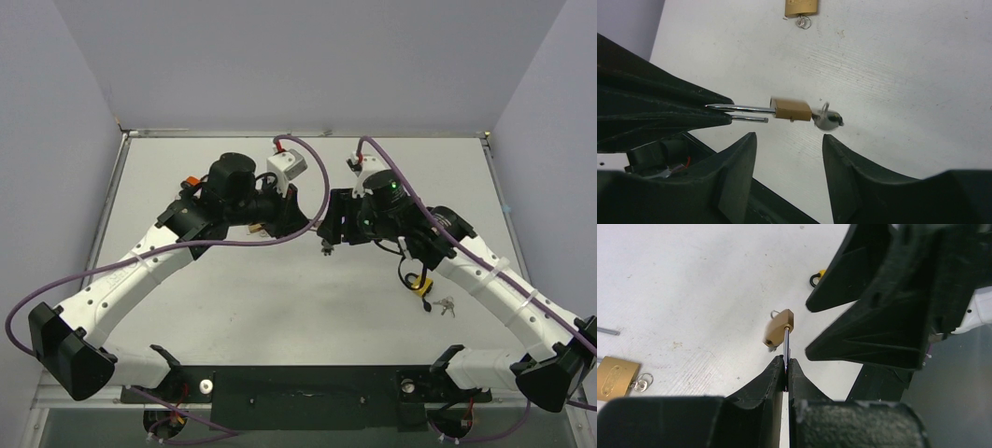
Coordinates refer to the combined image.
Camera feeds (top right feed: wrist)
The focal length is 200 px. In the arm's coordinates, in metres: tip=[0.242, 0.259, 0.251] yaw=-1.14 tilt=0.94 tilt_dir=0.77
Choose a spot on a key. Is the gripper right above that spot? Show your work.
Key: at (828, 119)
Spot straight below the gripper: (845, 121)
Gap right in the picture ≈ 0.022 m, ignoring height (the point only appears left of the landing spot because of the viewpoint)
Gap up in the picture ≈ 0.012 m
Picture right, in the arm's axes = (cos(yaw), sin(yaw)) = (cos(-1.14), sin(-1.14)) = (0.418, -0.909)
Picture up, in the arm's axes = (-sin(yaw), cos(yaw)) = (0.909, 0.418)
Move = gap right × picture right + gap up × picture up = 0.022 × (0.418, -0.909) + 0.012 × (0.909, 0.418) = (0.020, -0.015) m
New position = tip + move = (0.242, 0.259) + (0.020, -0.015) = (0.262, 0.244) m
Length of the move = √(0.020² + (-0.015)²) = 0.025 m
Lined up (within 0.02 m)? 0.025 ≥ 0.02, so no
